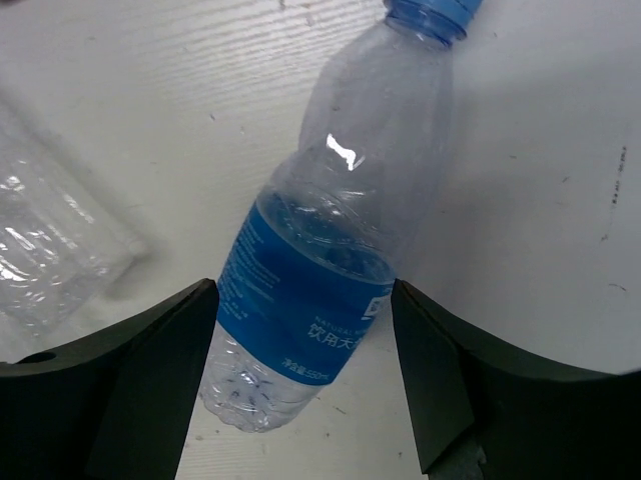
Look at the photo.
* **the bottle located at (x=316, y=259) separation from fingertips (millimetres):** 19
